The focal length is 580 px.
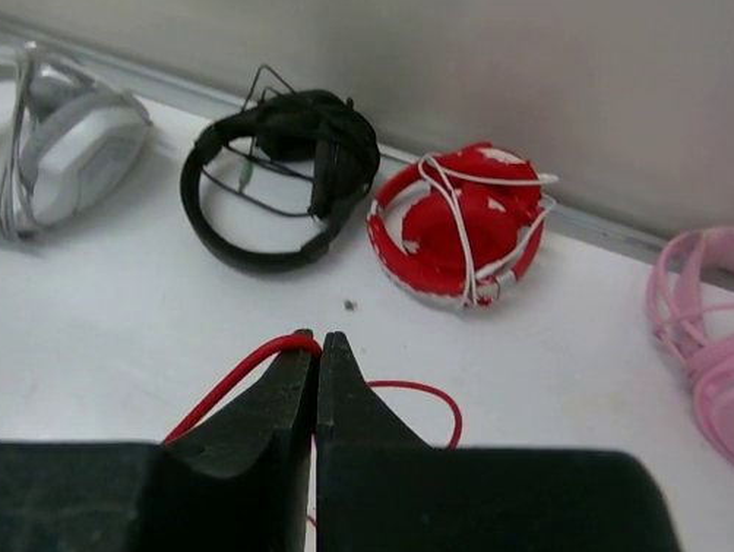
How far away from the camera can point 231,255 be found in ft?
1.574

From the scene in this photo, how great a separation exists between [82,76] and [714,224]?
572 millimetres

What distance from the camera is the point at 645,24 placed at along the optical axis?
15.63 inches

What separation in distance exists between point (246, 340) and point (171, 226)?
139 mm

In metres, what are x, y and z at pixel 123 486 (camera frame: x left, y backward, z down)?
(0.014, -0.032, 0.012)

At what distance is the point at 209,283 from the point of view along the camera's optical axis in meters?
0.497

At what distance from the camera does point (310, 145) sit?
547mm

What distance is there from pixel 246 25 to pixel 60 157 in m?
0.215

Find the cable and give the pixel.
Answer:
(227, 385)

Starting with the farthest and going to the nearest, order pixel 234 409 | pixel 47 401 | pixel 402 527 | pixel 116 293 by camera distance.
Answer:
pixel 116 293, pixel 47 401, pixel 234 409, pixel 402 527

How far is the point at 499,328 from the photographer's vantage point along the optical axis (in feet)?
1.593

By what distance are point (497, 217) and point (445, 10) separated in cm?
16.6

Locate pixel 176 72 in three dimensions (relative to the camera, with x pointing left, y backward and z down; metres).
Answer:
(0.217, -0.638, -0.231)

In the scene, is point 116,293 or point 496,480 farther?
point 116,293

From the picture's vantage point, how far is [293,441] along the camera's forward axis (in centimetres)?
7.8

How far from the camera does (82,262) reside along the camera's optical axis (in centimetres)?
50.2

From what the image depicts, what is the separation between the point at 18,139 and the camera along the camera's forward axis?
47.4cm

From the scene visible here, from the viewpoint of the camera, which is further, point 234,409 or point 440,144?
point 440,144
